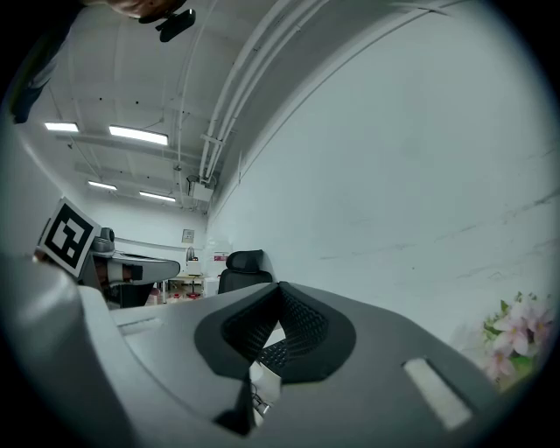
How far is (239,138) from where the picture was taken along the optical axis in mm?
2266

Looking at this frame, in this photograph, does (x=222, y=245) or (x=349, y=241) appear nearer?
(x=349, y=241)

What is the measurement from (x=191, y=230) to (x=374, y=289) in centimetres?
546.5

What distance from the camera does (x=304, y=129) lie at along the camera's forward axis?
737 millimetres

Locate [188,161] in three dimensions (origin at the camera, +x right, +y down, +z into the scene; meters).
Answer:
(-2.229, -1.425, 2.694)

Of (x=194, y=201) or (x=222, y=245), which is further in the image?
(x=194, y=201)

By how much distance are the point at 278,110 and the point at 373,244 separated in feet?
4.74

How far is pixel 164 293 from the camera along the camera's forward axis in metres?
2.62

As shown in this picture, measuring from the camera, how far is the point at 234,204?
5.844 ft

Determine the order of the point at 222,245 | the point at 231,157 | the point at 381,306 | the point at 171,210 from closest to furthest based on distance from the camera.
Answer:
the point at 381,306 → the point at 222,245 → the point at 231,157 → the point at 171,210

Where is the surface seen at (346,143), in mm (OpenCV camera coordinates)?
(288, -326, 486)

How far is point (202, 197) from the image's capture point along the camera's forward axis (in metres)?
3.38

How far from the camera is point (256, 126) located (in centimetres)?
158.7

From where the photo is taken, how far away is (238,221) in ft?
4.86

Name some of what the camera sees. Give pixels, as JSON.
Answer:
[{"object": "case", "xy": [260, 390]}]

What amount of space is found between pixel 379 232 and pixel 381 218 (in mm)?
44

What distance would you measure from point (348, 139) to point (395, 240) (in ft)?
1.45

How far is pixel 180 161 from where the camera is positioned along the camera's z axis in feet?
8.07
